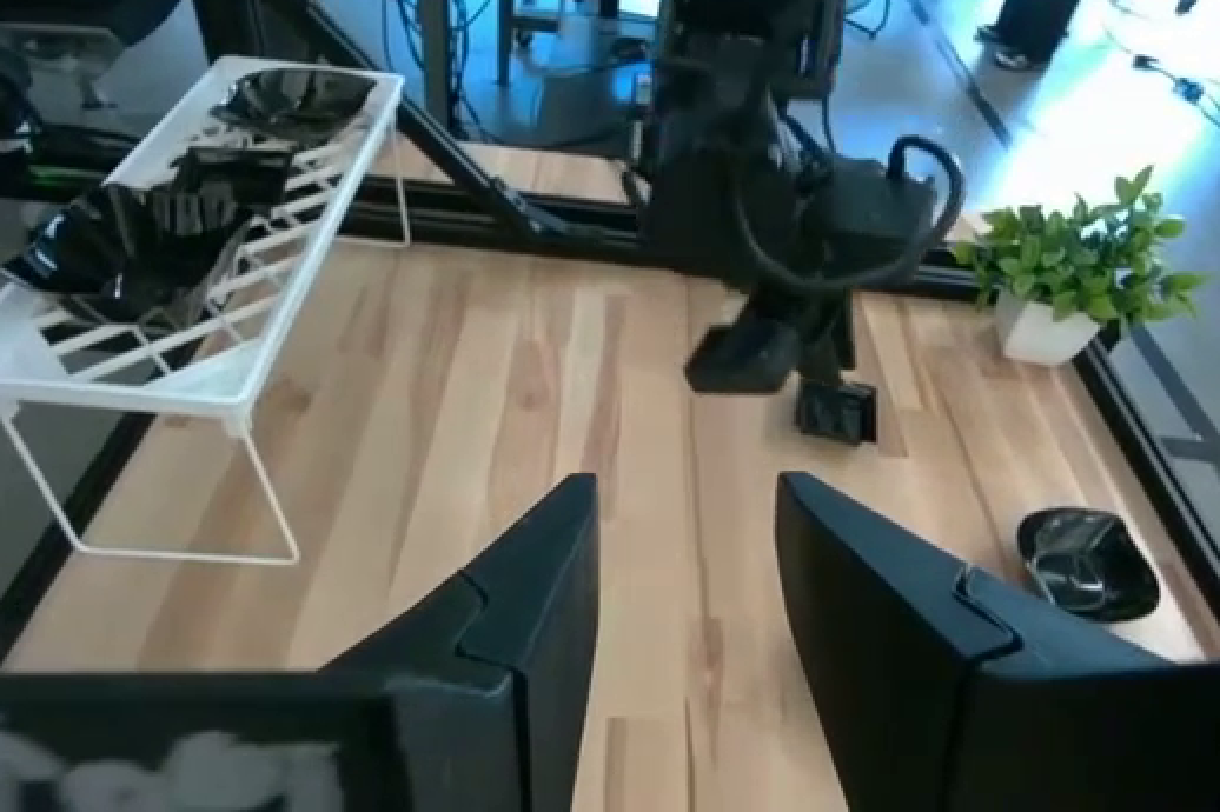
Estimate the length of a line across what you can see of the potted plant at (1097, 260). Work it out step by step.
Real span ~ 17.6 cm
Opposite edges: (979, 305), (1182, 229)
Apparent span = sqrt((1182 - 979)**2 + (305 - 229)**2) = 217 px
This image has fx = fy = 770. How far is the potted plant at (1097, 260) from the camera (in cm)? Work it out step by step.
Distance = focal length * real span / apparent span = 770 * 17.6 / 217 = 62.5 cm
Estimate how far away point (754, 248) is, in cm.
31.6
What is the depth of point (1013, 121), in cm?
313.0
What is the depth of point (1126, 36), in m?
4.050
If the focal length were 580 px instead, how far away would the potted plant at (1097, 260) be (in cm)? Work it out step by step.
Distance = focal length * real span / apparent span = 580 * 17.6 / 217 = 47.0 cm
